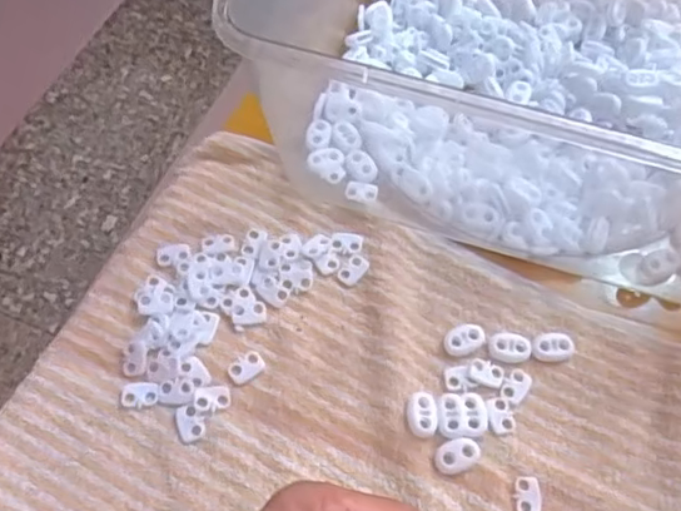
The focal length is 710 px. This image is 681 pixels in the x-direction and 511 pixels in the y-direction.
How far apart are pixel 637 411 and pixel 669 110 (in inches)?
6.99

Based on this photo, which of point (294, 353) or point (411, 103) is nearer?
point (294, 353)

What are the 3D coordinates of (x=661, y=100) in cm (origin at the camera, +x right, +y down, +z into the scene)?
(18.9, -9.1, 41.2)

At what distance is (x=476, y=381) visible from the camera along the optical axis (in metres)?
0.362

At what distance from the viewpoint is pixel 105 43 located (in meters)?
1.173

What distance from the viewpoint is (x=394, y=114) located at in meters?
0.434

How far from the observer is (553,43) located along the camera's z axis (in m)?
0.459

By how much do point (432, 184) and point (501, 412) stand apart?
133mm

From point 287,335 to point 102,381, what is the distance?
9.7 centimetres

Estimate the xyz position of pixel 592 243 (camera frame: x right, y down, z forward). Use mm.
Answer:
(141, -7, 391)

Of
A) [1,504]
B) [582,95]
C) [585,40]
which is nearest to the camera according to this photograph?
[1,504]

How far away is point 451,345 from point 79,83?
0.949 meters

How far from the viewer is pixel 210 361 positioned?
1.203 feet

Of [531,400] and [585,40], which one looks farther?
[585,40]

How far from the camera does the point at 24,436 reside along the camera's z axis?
0.350m

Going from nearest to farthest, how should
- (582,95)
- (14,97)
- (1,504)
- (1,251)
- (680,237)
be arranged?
(1,504)
(680,237)
(582,95)
(1,251)
(14,97)

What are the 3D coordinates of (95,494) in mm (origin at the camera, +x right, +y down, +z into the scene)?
(-115, 113, 336)

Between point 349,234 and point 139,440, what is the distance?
0.512 ft

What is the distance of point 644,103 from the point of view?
0.412 m

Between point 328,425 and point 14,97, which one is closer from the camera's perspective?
point 328,425

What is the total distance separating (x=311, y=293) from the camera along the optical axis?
0.389 metres

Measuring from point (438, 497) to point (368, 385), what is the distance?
65mm

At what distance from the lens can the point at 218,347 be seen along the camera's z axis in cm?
37.0
